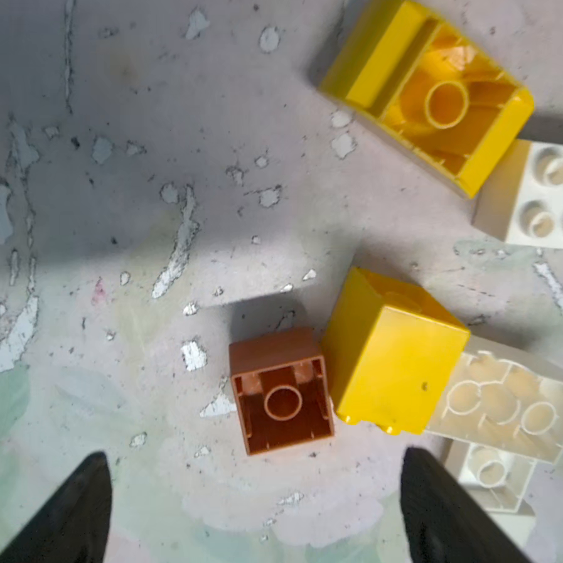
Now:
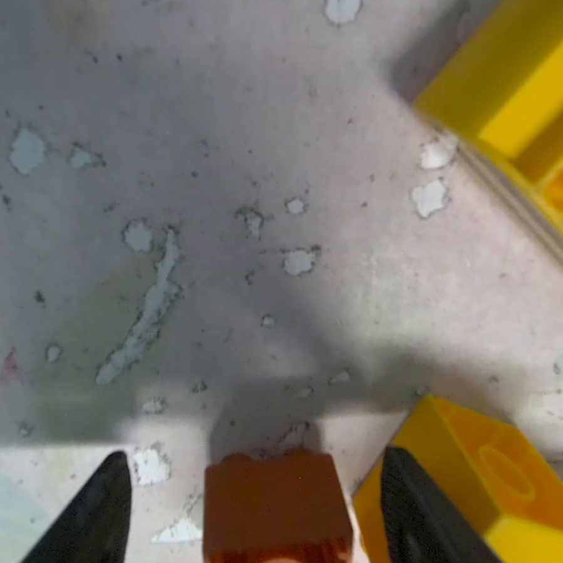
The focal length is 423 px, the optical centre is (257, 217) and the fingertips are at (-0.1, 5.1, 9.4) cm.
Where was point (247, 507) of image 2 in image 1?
[254, 356]
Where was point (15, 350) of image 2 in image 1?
[101, 279]
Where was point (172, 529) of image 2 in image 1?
[213, 404]
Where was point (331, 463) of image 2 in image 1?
[310, 330]
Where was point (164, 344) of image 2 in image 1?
[193, 263]
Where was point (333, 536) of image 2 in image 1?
[309, 360]
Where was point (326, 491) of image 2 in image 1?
[305, 341]
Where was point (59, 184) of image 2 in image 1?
[121, 167]
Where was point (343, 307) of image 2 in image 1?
[302, 225]
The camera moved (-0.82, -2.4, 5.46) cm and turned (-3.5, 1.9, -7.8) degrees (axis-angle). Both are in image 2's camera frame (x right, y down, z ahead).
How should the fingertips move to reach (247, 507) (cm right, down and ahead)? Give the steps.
In image 1: (254, 356)
Lens distortion: small
Corrected for the turn = (254, 356) rotated by (3.5, -1.9, 7.8) degrees = (223, 326)
Parallax in y = 326 - 507 = -181 px
Pixels from centre = 326 - 217 = 109 px
Depth = (focal length × move down - pixels from centre × move ahead) / parallax = (423 × (-2.4) - 109 × 5.46) / (-181) = (-1015.2 - 595.14) / (-181) = -1610.34 / (-181) = 8.9 cm
Right of the camera ≈ -0.2 cm
Down from the camera ≈ 5.7 cm
Offset = (right, down, depth) - fingertips = (-0.2, 5.7, 8.9) - (-0.1, 5.1, 9.4) = (-0.1, 0.6, -0.5) cm
Between the fingers? yes
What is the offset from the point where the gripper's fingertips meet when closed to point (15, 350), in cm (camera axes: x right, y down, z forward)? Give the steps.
In image 1: (101, 279)
Lens distortion: small
Corrected for the turn = (101, 279) rotated by (3.5, -1.9, 7.8) degrees = (81, 231)
Parallax in y = 231 - 350 = -119 px
Pixels from centre = 231 - 217 = 14 px
Depth = (focal length × move down - pixels from centre × move ahead) / parallax = (423 × (-2.4) - 14 × 5.46) / (-119) = (-1015.2 - 76.44) / (-119) = -1091.64 / (-119) = 9.2 cm
Right of the camera ≈ -5.3 cm
Down from the camera ≈ 2.7 cm
Offset = (right, down, depth) - fingertips = (-5.3, 2.7, 9.2) - (-0.1, 5.1, 9.4) = (-5.2, -2.4, -0.2) cm
Between the fingers? no
